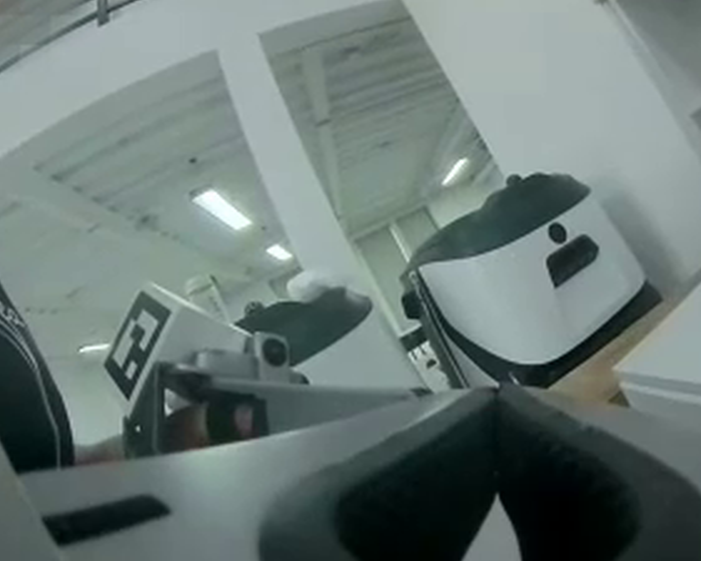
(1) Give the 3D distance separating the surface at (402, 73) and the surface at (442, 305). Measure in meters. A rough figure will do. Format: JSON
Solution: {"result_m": 2.52}
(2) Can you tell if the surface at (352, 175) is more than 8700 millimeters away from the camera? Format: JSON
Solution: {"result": false}
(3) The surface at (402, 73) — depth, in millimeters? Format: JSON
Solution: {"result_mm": 2793}
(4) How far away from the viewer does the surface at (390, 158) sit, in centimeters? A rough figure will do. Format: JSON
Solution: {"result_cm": 441}
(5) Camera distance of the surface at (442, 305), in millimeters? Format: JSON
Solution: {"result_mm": 980}
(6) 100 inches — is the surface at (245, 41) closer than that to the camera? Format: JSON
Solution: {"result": true}
